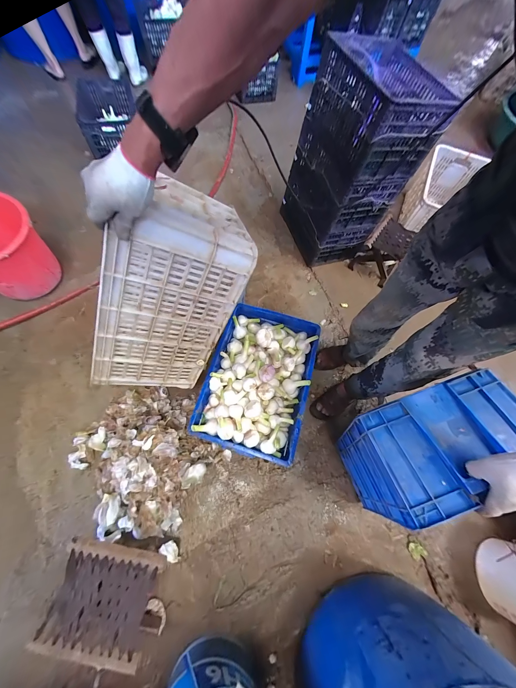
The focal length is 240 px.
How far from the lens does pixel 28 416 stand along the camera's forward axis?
0.99m

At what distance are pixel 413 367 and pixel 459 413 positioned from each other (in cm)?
13.0

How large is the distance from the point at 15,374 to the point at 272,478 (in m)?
1.19

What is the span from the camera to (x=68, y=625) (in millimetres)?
618

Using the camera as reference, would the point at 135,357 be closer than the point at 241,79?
No

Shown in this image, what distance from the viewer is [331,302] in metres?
1.17

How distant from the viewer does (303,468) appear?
3.093 feet

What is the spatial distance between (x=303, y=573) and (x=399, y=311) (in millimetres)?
912

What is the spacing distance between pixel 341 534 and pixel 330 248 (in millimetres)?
1177

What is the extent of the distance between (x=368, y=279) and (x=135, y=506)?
4.593 ft

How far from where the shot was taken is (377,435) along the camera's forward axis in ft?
1.74

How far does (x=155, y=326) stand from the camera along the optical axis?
1.922 feet

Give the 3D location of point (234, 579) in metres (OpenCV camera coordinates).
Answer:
(-0.079, 0.791, 0.807)

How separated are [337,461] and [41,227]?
172.2cm

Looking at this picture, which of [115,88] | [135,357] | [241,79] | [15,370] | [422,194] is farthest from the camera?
[115,88]

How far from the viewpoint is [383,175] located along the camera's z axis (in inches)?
33.73

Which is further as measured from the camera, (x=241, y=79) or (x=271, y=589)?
(x=271, y=589)

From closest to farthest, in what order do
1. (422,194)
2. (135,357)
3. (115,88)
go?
(135,357)
(422,194)
(115,88)

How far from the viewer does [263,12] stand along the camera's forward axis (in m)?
0.24

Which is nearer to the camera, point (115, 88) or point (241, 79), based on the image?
point (241, 79)

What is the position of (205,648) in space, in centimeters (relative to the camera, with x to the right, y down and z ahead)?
(-15.6, 90.4, 71.3)

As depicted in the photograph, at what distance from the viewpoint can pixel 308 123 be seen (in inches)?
35.33

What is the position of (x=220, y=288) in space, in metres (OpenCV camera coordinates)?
(-0.088, -0.129, 0.558)
